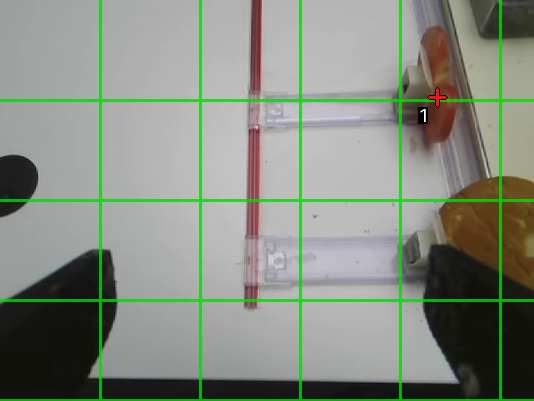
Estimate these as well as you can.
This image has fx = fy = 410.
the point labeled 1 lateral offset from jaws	Right 13 cm.
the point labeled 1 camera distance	31 cm.
